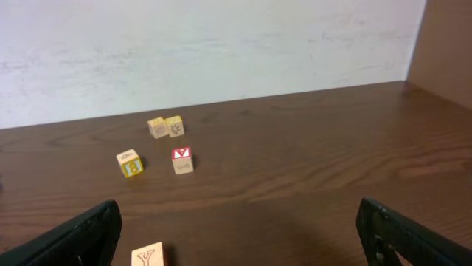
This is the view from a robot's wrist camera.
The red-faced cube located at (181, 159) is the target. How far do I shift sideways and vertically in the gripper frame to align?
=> left: 82 mm / down: 121 mm
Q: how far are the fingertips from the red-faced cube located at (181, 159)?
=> approximately 286 mm
